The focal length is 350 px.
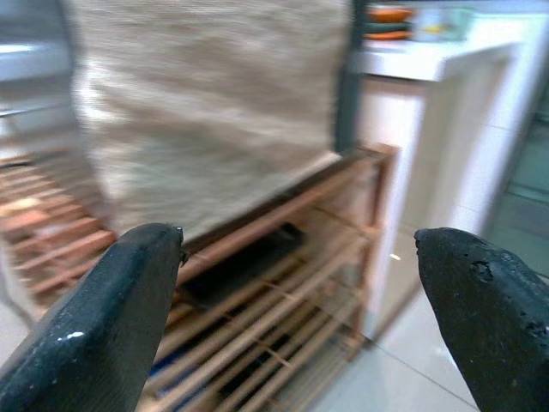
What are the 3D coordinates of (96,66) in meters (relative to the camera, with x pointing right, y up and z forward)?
(-0.142, 0.108, 0.276)

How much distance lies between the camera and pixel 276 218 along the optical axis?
47.0cm

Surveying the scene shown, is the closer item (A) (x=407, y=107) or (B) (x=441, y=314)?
(B) (x=441, y=314)

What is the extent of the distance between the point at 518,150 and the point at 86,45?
1.097 m

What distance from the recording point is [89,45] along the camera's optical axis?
0.270 metres

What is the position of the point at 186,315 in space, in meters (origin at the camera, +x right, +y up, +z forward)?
(-0.123, -0.157, 0.484)

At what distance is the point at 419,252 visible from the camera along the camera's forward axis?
0.321ft

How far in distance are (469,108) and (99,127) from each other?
2.659 feet

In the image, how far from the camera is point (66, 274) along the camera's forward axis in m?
0.390

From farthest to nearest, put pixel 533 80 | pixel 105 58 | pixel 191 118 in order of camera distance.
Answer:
pixel 533 80
pixel 191 118
pixel 105 58

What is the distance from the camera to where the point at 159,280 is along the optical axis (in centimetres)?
8.2

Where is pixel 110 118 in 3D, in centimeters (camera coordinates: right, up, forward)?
(-13.6, 6.9, 28.8)

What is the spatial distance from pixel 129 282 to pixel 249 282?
19.72 inches

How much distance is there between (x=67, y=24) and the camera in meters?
0.267

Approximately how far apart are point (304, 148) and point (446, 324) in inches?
15.58

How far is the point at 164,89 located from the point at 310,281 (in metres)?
0.476

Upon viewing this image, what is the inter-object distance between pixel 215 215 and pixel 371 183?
1.334ft

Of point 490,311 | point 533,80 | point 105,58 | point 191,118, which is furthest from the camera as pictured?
point 533,80

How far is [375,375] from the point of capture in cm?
90.9

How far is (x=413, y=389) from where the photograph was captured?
0.881 metres

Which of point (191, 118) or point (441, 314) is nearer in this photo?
point (441, 314)

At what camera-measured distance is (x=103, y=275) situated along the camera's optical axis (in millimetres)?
67

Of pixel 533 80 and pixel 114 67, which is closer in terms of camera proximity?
pixel 114 67
